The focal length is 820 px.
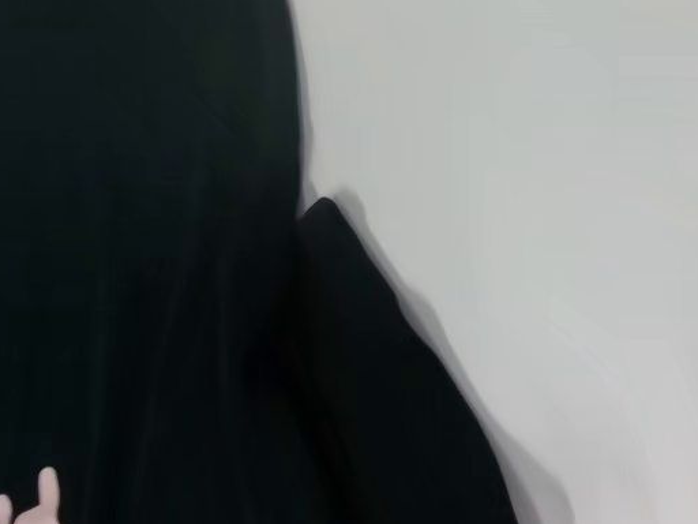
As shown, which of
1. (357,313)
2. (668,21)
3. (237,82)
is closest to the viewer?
(668,21)

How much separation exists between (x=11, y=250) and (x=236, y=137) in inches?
6.18

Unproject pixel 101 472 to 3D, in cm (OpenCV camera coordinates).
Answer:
(-10.6, 9.0, 36.1)

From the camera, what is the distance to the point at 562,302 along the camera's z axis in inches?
10.06

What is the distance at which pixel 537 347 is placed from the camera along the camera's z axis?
258mm

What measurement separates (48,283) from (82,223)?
1.39 inches

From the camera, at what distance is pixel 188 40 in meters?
0.37

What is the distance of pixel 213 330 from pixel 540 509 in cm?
14.6

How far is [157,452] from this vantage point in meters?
0.34

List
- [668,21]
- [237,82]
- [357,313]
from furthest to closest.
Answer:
[237,82] > [357,313] > [668,21]

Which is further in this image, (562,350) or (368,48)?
(368,48)

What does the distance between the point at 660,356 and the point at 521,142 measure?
3.22 inches

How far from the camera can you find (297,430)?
0.29 metres

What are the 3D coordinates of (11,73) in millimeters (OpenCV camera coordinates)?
(-182, -102, 452)

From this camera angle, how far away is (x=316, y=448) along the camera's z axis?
0.956ft

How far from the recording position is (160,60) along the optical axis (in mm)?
382

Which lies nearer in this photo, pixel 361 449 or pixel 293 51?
pixel 361 449

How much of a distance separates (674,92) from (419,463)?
0.460 ft

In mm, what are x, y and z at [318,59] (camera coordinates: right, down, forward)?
(-12, -81, 330)

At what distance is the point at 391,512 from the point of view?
275 mm

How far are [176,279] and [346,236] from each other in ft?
0.29

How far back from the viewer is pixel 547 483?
25.1 centimetres
